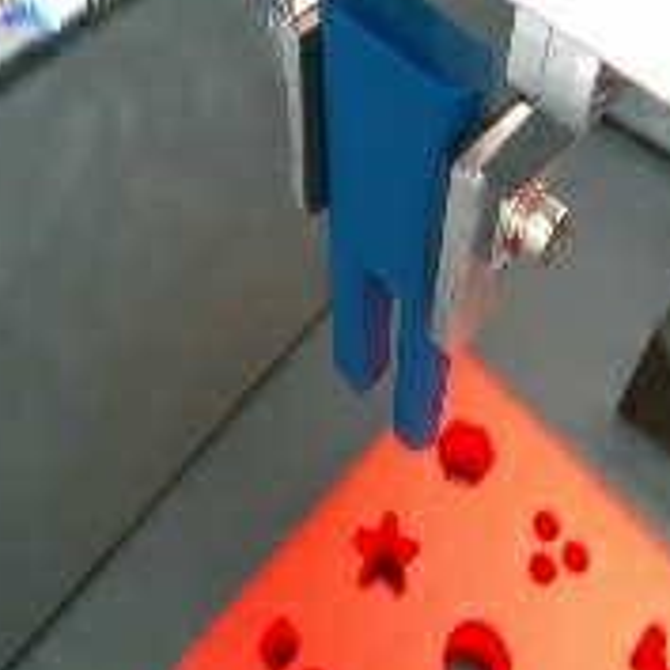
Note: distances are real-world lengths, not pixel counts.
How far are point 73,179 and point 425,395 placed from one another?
294 mm

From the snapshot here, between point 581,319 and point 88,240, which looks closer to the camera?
point 88,240

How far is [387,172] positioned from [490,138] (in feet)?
0.09

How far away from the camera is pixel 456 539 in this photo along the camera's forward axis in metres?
0.34

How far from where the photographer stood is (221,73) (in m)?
0.43

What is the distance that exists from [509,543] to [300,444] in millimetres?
158

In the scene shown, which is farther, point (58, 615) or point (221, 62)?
point (221, 62)

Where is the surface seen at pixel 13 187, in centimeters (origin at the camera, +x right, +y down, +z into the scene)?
(-19.3, -6.6, 36.2)

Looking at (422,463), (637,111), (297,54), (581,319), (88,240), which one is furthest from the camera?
(637,111)

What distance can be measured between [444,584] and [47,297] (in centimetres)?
27.2

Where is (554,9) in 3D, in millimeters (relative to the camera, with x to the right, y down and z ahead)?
(28, -32, 76)

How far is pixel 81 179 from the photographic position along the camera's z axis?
15.04 inches

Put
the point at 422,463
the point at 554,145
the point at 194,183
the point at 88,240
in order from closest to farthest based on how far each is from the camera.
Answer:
the point at 554,145 < the point at 422,463 < the point at 88,240 < the point at 194,183

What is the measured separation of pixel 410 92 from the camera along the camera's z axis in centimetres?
11.6

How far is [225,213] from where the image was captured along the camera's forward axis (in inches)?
17.01

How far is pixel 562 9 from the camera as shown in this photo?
0.248 feet

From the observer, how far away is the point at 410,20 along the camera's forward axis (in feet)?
0.39

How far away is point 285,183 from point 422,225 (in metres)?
0.34

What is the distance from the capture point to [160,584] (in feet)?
1.25

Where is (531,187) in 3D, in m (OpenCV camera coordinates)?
(0.035, -0.020, 0.105)

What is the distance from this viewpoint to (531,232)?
0.345 ft

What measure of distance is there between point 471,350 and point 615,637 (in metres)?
0.20

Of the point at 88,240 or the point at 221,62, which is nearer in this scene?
the point at 88,240
